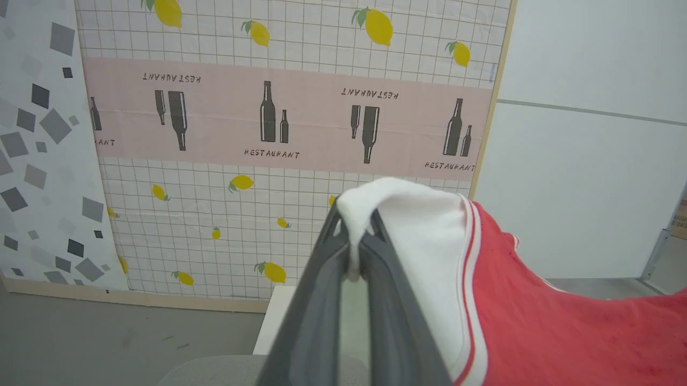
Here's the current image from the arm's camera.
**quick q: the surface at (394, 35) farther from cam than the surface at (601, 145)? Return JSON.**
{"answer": false}

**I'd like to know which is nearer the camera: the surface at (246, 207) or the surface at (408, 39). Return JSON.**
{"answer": "surface at (408, 39)"}

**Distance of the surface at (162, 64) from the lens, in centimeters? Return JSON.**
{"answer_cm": 72.9}

